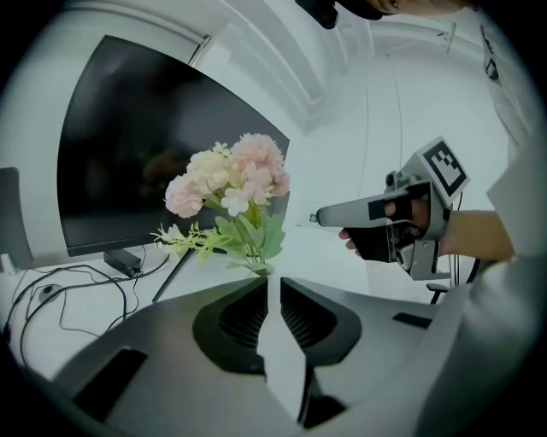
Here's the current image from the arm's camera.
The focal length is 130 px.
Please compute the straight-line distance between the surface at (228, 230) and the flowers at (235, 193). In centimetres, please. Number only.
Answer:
4.8
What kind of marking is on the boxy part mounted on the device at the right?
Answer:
It has a square black-and-white blocky pattern, like a fiducial marker.
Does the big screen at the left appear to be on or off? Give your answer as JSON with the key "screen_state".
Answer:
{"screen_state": "off"}
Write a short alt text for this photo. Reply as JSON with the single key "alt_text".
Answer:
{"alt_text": "Wide-angle view from a gripper facing a bunch of pale flowers, with a dark screen behind it and a person's hand holding another gripper device on the right."}
